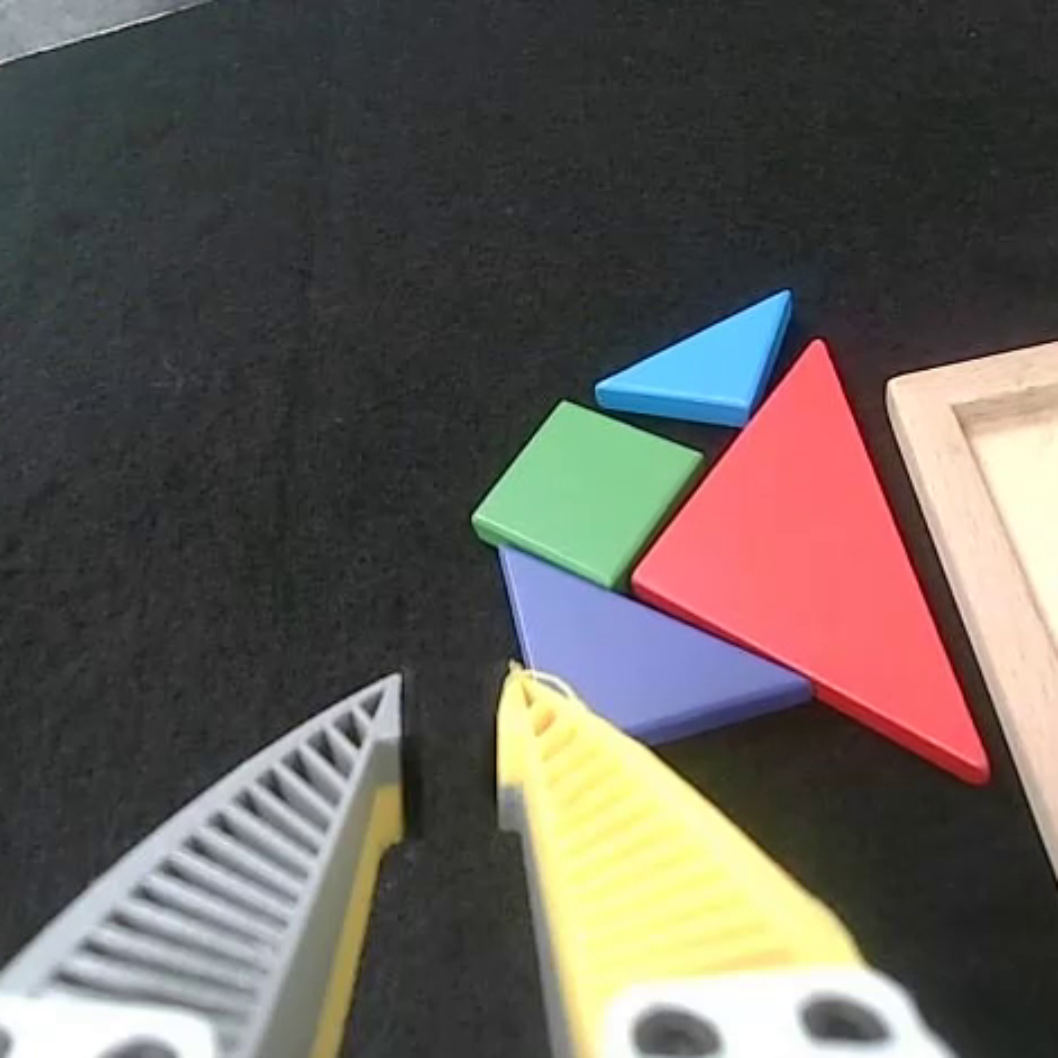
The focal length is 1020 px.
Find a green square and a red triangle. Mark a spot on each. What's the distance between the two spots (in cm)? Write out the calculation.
Green square: pixel (594, 484), depth ≈ 20.7 cm
Red triangle: pixel (785, 560), depth ≈ 19.0 cm
Gap across the image ≈ 3.6 cm
Depth gap = 20.7 − 19.0 = 1.7 cm
Total distance = √(gap across the image² + depth gap²) = √(3.6² + 1.7²) = 4.0 cm
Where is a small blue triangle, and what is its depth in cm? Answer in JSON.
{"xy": [708, 376], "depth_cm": 21.8}
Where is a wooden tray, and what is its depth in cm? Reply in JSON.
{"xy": [1054, 454], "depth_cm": 19.1}
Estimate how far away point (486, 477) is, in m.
0.230
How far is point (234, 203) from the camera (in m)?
0.307
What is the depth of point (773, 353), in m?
0.220
